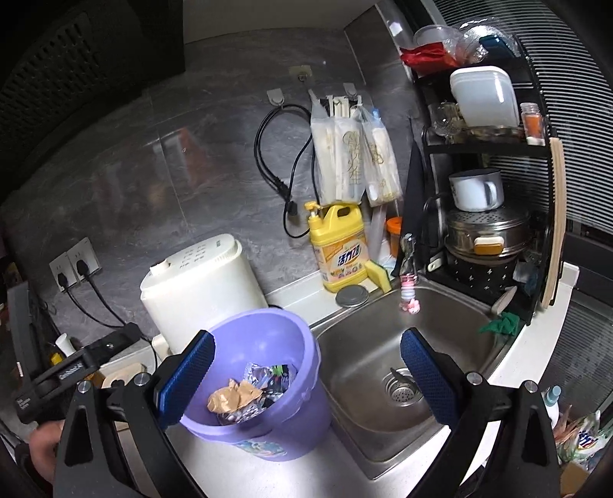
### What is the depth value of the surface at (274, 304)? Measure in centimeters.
62.0 centimeters

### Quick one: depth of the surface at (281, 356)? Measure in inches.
13.4 inches

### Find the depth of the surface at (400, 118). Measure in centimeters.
52.0 centimeters

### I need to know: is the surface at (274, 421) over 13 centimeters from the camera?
Yep

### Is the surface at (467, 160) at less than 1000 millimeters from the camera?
Yep

